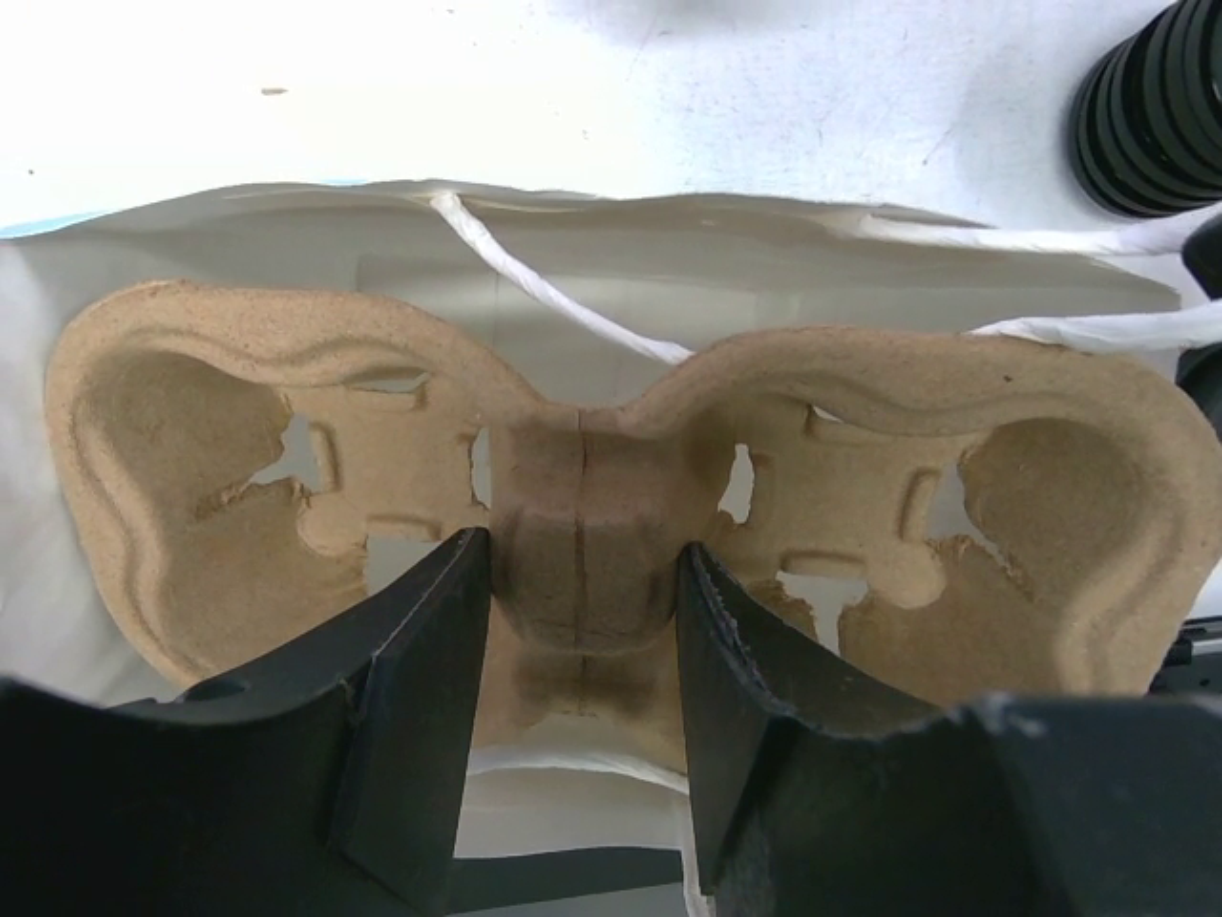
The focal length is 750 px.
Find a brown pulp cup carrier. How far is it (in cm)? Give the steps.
Position in the image: (1089, 463)
Edges: (67, 499), (1204, 577)
Size in the image = √((1204 - 67)² + (577 - 499)²) = 1140 px
True size ≈ 19.9 cm
Distance = focal length × true size / size in the image = 750 × 19.9 / 1140 = 13.1 cm
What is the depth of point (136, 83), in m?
0.344
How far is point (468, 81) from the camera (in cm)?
35.6
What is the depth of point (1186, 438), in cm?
11.1
